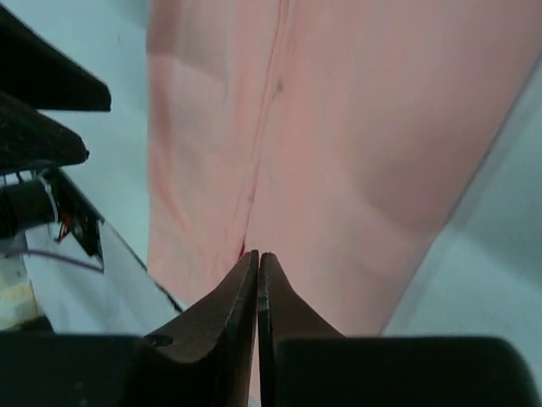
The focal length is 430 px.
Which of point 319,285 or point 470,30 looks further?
point 319,285

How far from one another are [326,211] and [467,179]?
0.075m

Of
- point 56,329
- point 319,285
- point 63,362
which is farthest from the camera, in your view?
point 56,329

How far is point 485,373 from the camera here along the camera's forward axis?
0.033 m

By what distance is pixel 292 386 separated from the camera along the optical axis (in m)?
0.033

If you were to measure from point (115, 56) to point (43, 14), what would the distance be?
15.8 centimetres

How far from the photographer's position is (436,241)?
17.3cm

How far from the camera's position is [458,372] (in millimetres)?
33

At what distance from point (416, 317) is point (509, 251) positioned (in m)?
0.056

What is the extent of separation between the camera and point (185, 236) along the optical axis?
1.105 ft

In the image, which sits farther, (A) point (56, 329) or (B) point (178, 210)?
(A) point (56, 329)

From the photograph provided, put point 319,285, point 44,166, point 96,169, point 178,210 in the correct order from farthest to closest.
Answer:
point 96,169, point 178,210, point 319,285, point 44,166

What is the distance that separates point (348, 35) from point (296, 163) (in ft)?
0.230

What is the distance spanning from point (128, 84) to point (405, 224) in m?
0.249

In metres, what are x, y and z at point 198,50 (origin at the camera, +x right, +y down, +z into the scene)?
(-0.043, -0.090, 0.255)

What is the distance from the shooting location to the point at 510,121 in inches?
5.51

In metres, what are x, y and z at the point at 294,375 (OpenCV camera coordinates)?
(0.002, 0.014, 0.034)

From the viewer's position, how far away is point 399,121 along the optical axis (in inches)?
6.63

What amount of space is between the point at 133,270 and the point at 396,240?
0.324 m

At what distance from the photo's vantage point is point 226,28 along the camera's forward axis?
0.223 metres

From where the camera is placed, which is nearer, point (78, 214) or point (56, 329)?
point (78, 214)

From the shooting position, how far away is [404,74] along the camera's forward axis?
16.0 cm

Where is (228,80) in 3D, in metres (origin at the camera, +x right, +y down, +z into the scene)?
(-0.023, -0.069, 0.241)
